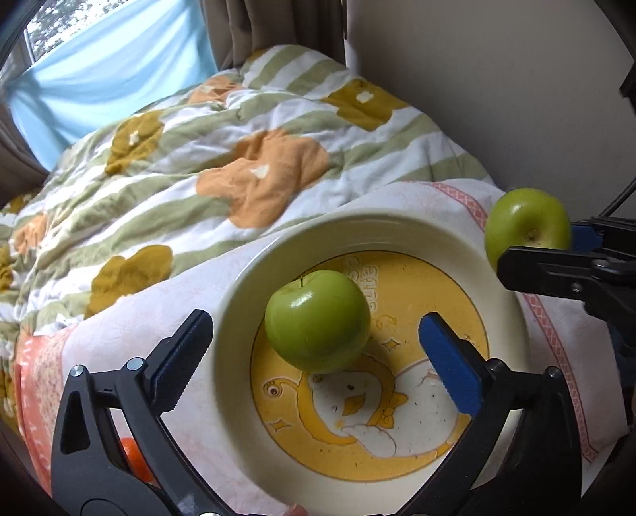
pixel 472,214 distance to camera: 190 millimetres
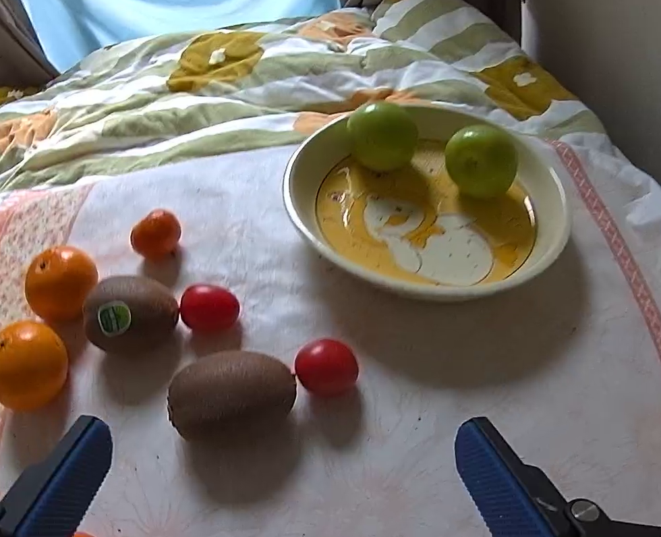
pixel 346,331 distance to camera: 237 millimetres
